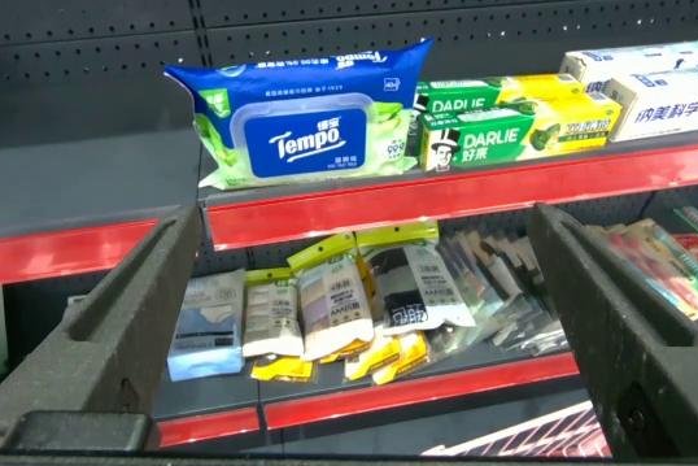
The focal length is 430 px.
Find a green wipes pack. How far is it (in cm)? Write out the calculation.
Position in the image: (302, 120)
Edges: (197, 129), (410, 106)
Size in the image = sqrt((410 - 197)^2 + (129 - 106)^2) = 214 px
Actual size ≈ 14.2 cm
Distance = focal length * actual size / size in the image = 430 * 14.2 / 214 = 28.5 cm
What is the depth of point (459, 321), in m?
0.588
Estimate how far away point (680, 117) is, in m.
0.331
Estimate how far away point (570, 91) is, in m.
0.334
